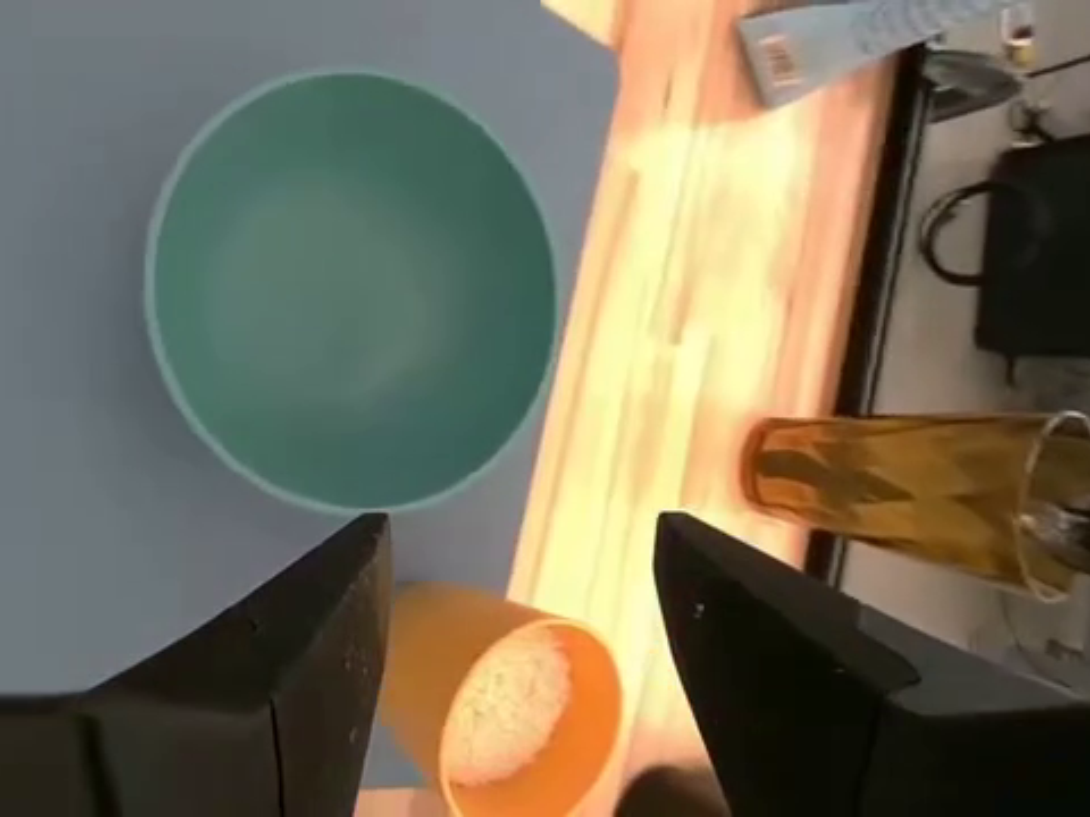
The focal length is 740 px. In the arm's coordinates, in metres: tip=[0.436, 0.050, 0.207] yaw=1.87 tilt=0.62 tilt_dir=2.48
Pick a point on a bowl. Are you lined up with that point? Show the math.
Bowl: at (348, 287)
Spot straight below the gripper: (256, 457)
Error right in the picture ≈ 0.054 m
Error up in the picture ≈ 0.067 m
Picture right, in the arm's axes = (cos(yaw), sin(yaw)) = (cos(1.87), sin(1.87)) = (-0.295, 0.956)
Picture up, in the arm's axes = (-sin(yaw), cos(yaw)) = (-0.956, -0.295)
Move = error right × picture right + error up × picture up = 0.054 × (-0.295, 0.956) + 0.067 × (-0.956, -0.295) = (-0.080, 0.032) m
Target = tip + move = (0.436, 0.050) + (-0.080, 0.032) = (0.356, 0.082) m
Length of the move = √((-0.080)² + 0.032²) = 0.086 m
Lined up (within 0.02 m)? 0.086 ≥ 0.02, so no
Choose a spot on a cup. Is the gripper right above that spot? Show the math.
Cup: at (502, 679)
Spot straight below the gripper: (256, 457)
Error right in the picture ≈ 0.087 m
Error up in the picture ≈ -0.084 m
Picture right, in the arm's axes = (cos(yaw), sin(yaw)) = (cos(1.87), sin(1.87)) = (-0.295, 0.956)
Picture up, in the arm's axes = (-sin(yaw), cos(yaw)) = (-0.956, -0.295)
Move = error right × picture right + error up × picture up = 0.087 × (-0.295, 0.956) + (-0.084) × (-0.956, -0.295) = (0.055, 0.108) m
Target = tip + move = (0.436, 0.050) + (0.055, 0.108) = (0.491, 0.158) m
Length of the move = √(0.055² + 0.108²) = 0.121 m
Lined up (within 0.02 m)? 0.121 ≥ 0.02, so no
